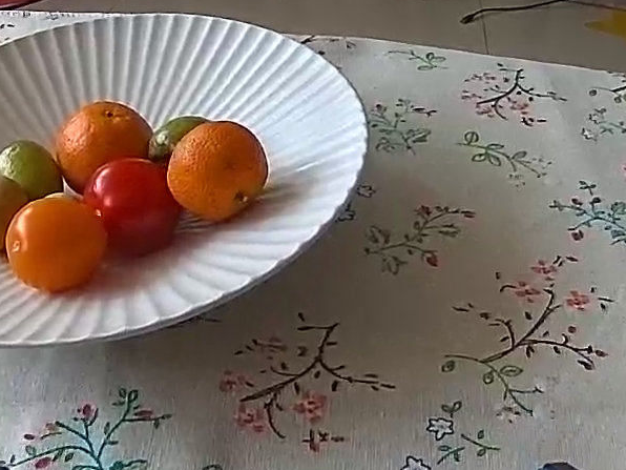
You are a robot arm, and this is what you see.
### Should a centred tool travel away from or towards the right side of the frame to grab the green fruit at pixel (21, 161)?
away from

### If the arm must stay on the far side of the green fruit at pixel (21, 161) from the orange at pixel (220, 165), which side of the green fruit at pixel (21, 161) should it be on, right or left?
left

